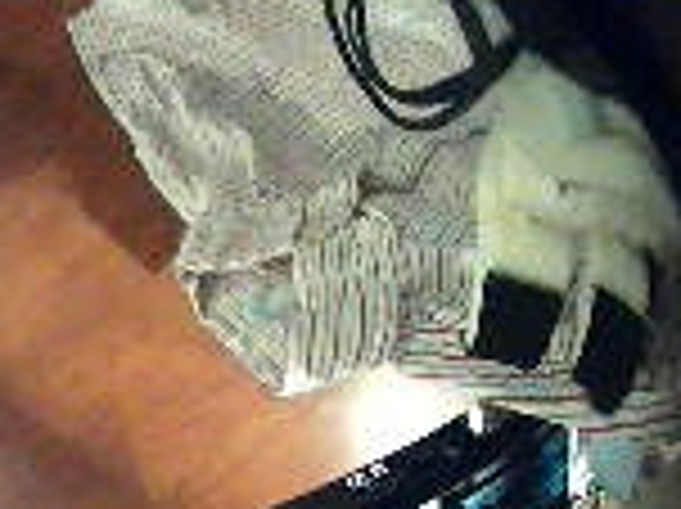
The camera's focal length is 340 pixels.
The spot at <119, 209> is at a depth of 8.7 inches.
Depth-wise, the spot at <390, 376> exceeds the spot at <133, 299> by 2.3 inches.
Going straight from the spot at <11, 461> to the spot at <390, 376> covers 14.1 inches.
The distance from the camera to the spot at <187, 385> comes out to 9.0 inches.
